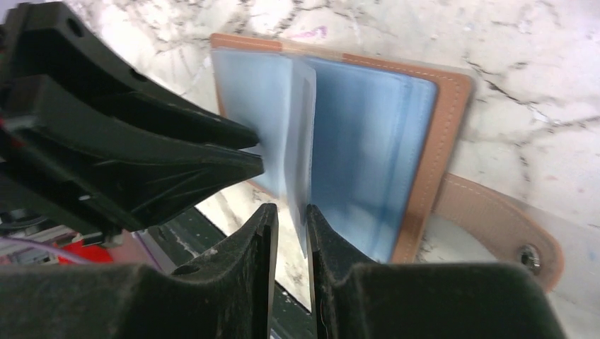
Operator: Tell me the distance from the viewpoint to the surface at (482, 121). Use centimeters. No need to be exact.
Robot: 12
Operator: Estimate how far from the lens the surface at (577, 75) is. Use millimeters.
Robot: 96
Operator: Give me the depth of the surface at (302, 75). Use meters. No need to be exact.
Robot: 0.16
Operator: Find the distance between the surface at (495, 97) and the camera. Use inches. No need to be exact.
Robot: 4
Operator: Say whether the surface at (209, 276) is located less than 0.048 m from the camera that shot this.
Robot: No
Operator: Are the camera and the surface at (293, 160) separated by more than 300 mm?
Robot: No
